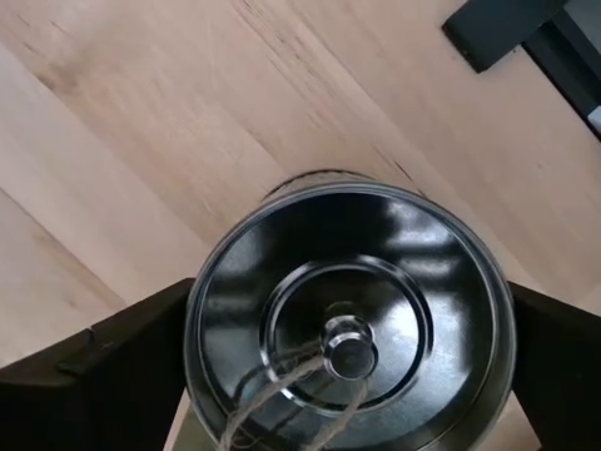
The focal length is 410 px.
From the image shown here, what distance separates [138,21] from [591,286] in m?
0.227

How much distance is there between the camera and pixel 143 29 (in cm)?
16.5

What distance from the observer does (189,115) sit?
0.559ft

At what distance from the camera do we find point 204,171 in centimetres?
17.4

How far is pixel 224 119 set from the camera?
0.559ft

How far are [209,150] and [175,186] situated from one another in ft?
0.069

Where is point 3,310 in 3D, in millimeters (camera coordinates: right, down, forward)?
(-136, 39, 186)

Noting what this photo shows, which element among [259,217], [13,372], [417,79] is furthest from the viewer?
[417,79]

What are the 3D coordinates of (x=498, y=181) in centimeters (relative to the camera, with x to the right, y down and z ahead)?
(8.6, -1.9, 17.3)

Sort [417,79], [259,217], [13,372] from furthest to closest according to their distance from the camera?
1. [417,79]
2. [259,217]
3. [13,372]

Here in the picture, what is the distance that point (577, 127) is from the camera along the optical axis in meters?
0.169

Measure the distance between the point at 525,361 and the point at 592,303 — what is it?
0.126 metres

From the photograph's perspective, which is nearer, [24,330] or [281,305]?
[281,305]

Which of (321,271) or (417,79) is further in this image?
(417,79)

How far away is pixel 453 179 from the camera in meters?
0.173

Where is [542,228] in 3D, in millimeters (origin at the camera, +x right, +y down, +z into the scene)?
(107, 1, 176)

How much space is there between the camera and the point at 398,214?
0.084 metres

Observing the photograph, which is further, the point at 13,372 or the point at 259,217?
the point at 259,217

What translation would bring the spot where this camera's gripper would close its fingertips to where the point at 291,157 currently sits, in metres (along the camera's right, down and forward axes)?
(-0.016, -0.049, 0.063)

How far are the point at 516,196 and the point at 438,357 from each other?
0.378 ft

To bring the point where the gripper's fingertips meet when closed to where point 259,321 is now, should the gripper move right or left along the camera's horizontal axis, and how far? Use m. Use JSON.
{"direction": "left", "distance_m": 0.021}

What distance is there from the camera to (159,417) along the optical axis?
83mm

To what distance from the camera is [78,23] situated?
0.165 m

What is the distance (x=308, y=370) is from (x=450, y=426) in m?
0.036

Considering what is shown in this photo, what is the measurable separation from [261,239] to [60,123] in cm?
13.5

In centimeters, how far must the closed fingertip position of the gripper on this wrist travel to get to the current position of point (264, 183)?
8.0

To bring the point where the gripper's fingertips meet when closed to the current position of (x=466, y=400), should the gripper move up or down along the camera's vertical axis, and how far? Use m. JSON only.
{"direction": "down", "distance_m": 0.019}
